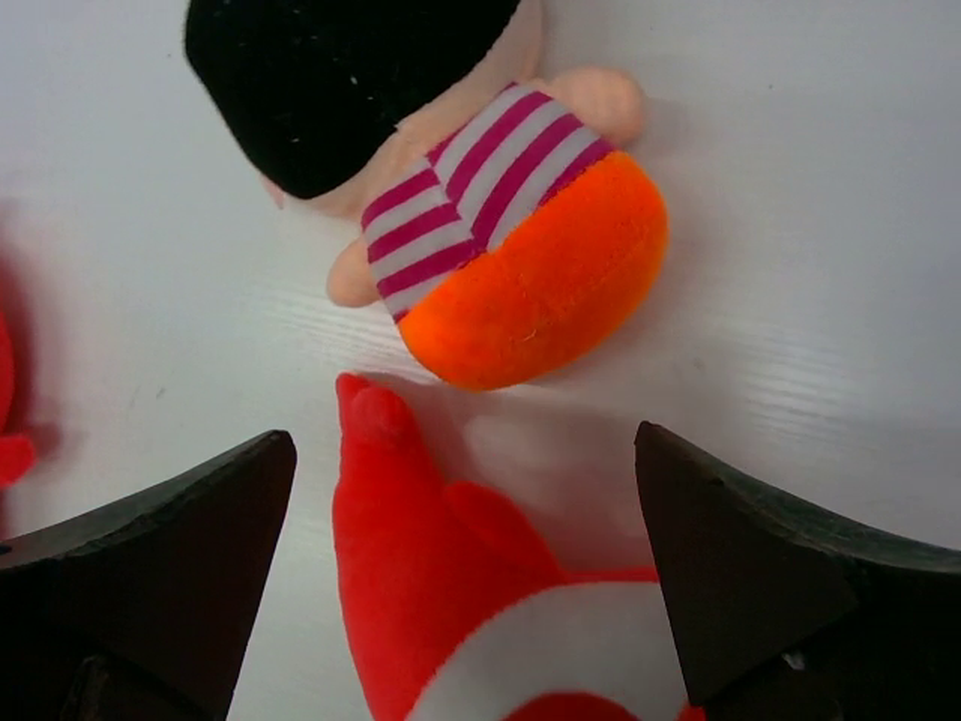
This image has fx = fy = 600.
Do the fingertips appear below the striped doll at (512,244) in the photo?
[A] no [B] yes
[B] yes
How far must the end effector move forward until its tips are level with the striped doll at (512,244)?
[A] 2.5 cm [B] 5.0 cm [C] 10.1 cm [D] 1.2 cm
[B] 5.0 cm
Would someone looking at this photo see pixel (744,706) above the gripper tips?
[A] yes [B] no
[B] no
